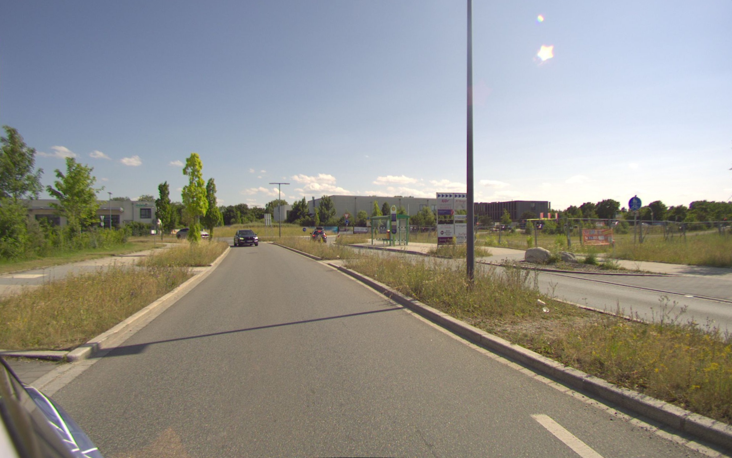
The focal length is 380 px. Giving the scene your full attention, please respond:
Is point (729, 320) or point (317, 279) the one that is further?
point (317, 279)

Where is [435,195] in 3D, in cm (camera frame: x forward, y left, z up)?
(2130, -424, 177)

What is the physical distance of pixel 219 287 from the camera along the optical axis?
1031 centimetres

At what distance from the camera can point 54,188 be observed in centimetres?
2684

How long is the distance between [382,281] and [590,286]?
17.5ft

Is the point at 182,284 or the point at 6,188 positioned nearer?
the point at 182,284

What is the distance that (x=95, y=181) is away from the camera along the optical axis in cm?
3364

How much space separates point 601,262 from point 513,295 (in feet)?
30.7

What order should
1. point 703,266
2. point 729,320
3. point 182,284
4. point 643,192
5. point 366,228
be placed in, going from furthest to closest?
point 366,228 > point 643,192 > point 703,266 > point 182,284 > point 729,320

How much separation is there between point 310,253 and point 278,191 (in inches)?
1083

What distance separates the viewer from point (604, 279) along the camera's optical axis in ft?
36.7

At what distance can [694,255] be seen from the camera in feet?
48.4

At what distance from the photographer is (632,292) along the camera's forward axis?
29.2ft

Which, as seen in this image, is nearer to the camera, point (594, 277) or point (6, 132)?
point (594, 277)

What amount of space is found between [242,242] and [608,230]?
30337 mm

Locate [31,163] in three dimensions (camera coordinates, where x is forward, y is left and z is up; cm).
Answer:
(2074, 1794, 342)

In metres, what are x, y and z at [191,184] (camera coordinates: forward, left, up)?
(23.21, 10.33, 2.58)

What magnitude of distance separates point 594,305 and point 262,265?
13.8m

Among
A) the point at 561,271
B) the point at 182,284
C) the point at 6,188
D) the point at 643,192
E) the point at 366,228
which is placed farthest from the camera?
the point at 366,228

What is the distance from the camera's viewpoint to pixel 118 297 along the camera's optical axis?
744 centimetres

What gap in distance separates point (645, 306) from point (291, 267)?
12.0 meters

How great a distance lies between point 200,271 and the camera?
1503 cm

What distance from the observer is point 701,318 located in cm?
603
